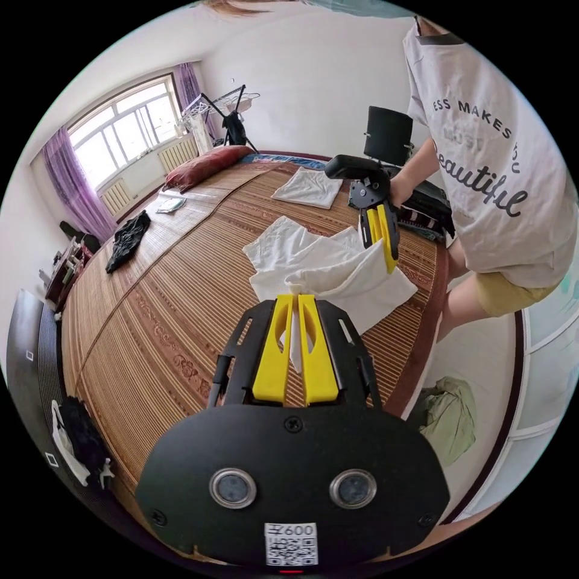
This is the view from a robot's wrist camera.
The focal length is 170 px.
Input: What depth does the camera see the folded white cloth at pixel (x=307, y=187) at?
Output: Somewhere near 33.1 in.
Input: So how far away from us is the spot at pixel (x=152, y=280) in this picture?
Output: Maybe 24.7 in.
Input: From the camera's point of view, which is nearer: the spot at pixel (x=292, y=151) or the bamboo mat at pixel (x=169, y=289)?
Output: the bamboo mat at pixel (x=169, y=289)
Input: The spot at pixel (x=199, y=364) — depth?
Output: I'd estimate 18.0 in.
